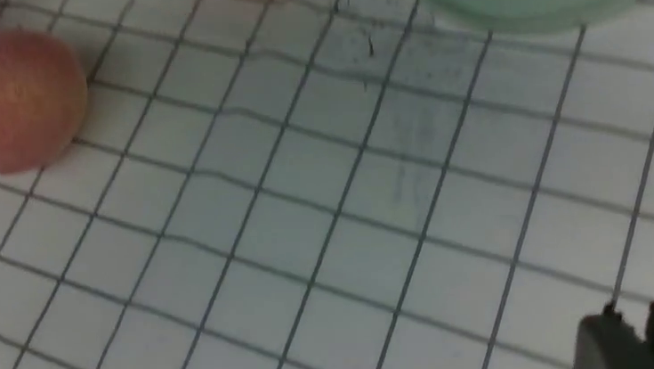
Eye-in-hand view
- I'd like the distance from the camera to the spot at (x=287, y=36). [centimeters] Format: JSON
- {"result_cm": 49}
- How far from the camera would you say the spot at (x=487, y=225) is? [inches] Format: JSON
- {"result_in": 16}
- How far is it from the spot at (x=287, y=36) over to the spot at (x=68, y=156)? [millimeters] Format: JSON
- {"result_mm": 154}
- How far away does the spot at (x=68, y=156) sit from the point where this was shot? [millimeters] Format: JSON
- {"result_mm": 497}
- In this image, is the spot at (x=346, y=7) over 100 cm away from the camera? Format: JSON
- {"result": false}
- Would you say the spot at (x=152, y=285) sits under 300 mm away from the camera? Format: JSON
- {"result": false}
